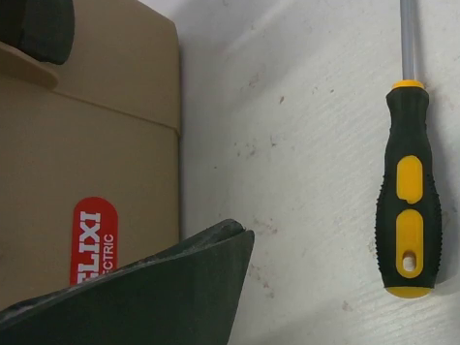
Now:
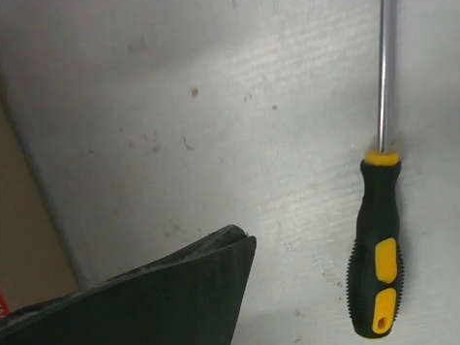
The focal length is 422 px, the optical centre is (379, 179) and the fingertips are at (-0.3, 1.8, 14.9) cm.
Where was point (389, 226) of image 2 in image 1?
[413, 145]
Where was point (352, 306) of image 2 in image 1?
[379, 249]
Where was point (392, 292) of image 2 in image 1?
[417, 216]
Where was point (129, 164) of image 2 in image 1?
[234, 171]
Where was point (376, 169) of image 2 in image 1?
[397, 91]
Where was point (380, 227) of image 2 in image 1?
[402, 146]
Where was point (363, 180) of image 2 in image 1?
[389, 111]
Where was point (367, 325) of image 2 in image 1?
[393, 270]
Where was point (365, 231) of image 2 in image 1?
[389, 154]
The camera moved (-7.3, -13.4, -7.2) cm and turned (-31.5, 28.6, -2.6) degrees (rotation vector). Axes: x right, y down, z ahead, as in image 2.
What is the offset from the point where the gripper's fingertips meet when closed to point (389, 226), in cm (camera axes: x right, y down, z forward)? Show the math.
Same point in image 1: (413, 145)
Lens distortion: small
With the camera's turn undone = (413, 145) rotated by (31.5, -28.6, 2.6) degrees = (174, -158)
Parallax in y = -158 − 226 = -384 px
Pixels from centre = -158 − 179 = -337 px
Depth = (focal length × move down − pixels from centre × move ahead) / parallax = (422 × (-13.4) − (-337) × (-7.2)) / (-384) = (-5654.8 − 2426.4) / (-384) = -8081.2 / (-384) = 21.0 cm
Right of the camera = (x − centre x) × depth / focal length = (389 − 379) × 21.0 / 422 = 0.5 cm
Down from the camera = (y − centre y) × depth / focal length = (226 − 179) × 21.0 / 422 = 2.3 cm
From the fingertips = (right, down, depth) − fingertips = (0.5, 2.3, 21.0) − (-0.3, 1.8, 14.9) = (0.8, 0.5, 6.1) cm
Between the fingers? no
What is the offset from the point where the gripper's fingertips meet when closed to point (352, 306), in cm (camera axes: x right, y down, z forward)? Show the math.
Same point in image 1: (379, 249)
Lens distortion: small
With the camera's turn undone = (379, 249) rotated by (31.5, -28.6, 2.6) degrees = (136, -12)
Parallax in y = -12 − 306 = -318 px
Pixels from centre = -12 − 179 = -191 px
Depth = (focal length × move down − pixels from centre × move ahead) / parallax = (422 × (-13.4) − (-191) × (-7.2)) / (-318) = (-5654.8 − 1375.2) / (-318) = -7030 / (-318) = 22.1 cm
Right of the camera = (x − centre x) × depth / focal length = (352 − 379) × 22.1 / 422 = -1.4 cm
Down from the camera = (y − centre y) × depth / focal length = (306 − 179) × 22.1 / 422 = 6.7 cm
From the fingertips = (right, down, depth) − fingertips = (-1.4, 6.7, 22.1) − (-0.3, 1.8, 14.9) = (-1.1, 4.9, 7.2) cm
Between the fingers? no
